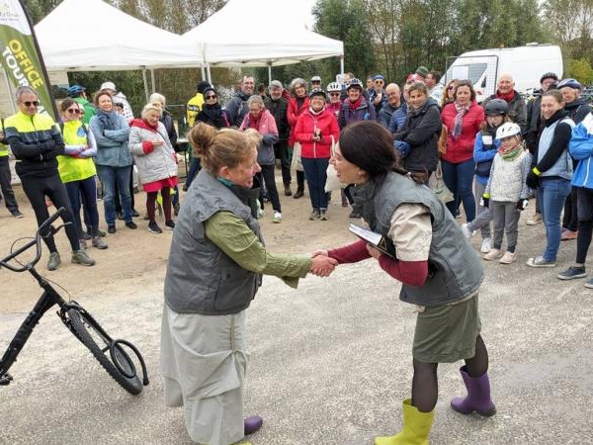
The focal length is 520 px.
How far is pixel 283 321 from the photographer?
13.8 ft

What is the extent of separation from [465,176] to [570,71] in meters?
27.3

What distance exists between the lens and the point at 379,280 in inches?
196

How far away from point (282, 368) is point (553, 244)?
10.6 ft

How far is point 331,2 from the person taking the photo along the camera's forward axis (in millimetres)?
25167

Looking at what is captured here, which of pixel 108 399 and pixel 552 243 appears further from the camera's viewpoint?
pixel 552 243

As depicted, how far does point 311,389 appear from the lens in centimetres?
326

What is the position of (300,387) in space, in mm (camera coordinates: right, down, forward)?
(29, 1050, 3289)

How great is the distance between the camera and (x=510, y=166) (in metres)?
5.21

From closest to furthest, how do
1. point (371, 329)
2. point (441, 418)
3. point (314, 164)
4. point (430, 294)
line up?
1. point (430, 294)
2. point (441, 418)
3. point (371, 329)
4. point (314, 164)

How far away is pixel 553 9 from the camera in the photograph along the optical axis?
3343 centimetres

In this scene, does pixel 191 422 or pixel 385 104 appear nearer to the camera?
pixel 191 422

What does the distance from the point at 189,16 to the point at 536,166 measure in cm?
2457

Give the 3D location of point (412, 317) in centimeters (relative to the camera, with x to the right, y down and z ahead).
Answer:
(94, 77, 414)

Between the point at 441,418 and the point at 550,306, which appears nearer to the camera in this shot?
the point at 441,418

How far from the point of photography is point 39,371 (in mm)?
3634

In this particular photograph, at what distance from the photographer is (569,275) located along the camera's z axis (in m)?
4.82

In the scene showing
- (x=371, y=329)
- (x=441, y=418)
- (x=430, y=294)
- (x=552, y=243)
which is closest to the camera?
(x=430, y=294)

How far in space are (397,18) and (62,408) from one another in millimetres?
26183

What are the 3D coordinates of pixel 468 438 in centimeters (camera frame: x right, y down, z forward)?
(93, 116, 276)

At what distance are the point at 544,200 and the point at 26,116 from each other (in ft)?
17.6

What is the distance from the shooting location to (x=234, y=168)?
2.41 meters

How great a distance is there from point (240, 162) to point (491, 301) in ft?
9.75
